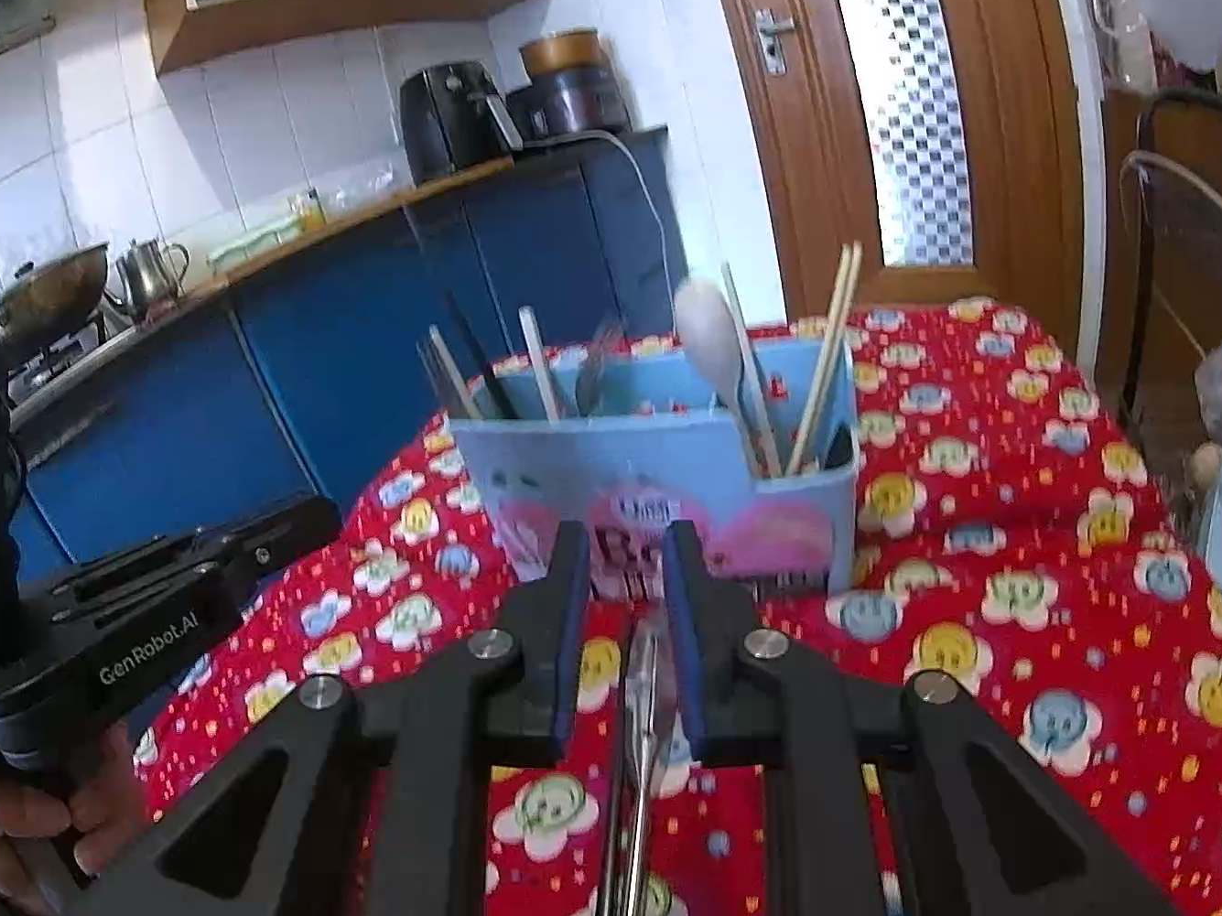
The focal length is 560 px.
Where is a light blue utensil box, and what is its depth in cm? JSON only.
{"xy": [627, 472], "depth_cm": 23.6}
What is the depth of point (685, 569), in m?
0.101
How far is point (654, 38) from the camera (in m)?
1.330
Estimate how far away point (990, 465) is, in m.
0.276
